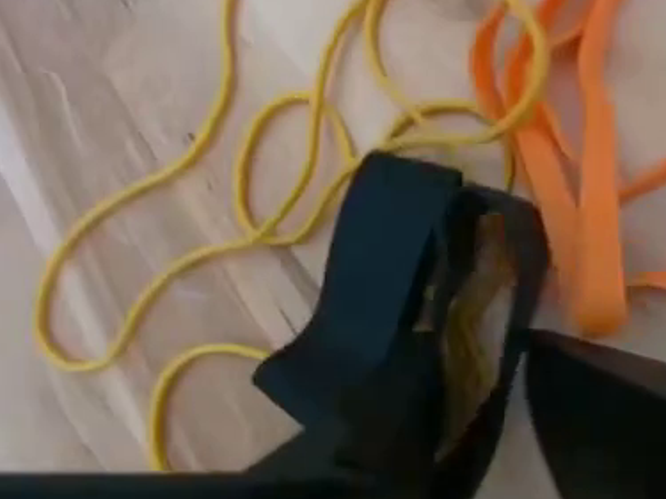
deeper of pixel <102, 377> and pixel <318, 290>: pixel <102, 377>
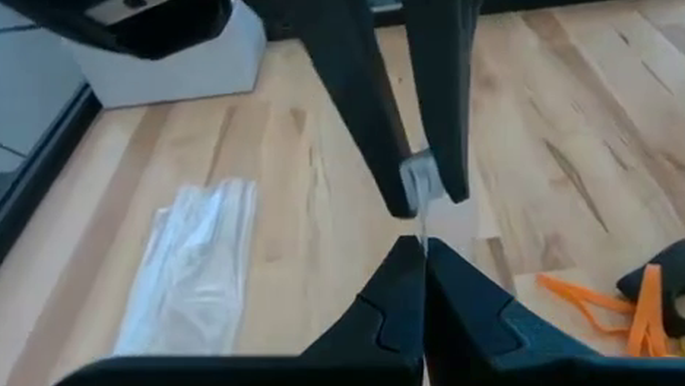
deeper of pixel <488, 62> and pixel <53, 43>: pixel <53, 43>
